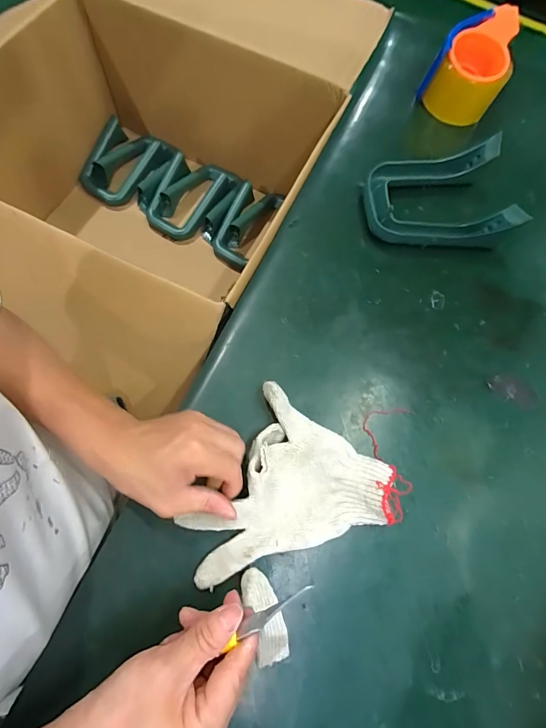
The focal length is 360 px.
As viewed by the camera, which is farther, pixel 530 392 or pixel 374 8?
pixel 374 8

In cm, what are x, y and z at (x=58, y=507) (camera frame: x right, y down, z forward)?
(-17.8, 11.9, 29.2)

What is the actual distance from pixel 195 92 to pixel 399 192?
38.2 centimetres

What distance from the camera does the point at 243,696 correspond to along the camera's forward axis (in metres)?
0.306

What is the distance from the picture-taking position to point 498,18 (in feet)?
1.627

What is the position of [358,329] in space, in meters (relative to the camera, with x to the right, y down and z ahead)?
(0.094, -0.038, 0.413)

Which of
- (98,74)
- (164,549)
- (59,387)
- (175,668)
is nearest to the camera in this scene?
(175,668)

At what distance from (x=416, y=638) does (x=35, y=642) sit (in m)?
0.321

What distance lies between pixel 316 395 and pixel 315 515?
0.386 ft

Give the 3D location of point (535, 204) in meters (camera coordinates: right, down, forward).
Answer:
(0.349, -0.212, 0.505)

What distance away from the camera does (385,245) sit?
1.486 feet

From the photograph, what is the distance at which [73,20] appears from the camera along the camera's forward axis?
1.826 ft

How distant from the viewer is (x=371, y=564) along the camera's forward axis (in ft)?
1.121

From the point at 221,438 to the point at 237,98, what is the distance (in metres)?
0.551

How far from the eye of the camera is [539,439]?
39.1 cm

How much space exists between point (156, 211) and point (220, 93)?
24.9 centimetres

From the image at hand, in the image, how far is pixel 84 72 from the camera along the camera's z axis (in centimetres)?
60.4

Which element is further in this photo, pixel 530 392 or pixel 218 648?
pixel 530 392

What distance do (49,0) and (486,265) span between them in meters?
0.753

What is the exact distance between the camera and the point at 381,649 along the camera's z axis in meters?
0.323

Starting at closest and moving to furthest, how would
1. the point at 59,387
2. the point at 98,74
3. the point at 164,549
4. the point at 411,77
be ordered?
the point at 59,387 < the point at 164,549 < the point at 411,77 < the point at 98,74

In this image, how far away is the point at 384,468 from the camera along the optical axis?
1.119ft

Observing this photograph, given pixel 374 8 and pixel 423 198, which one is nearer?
pixel 423 198
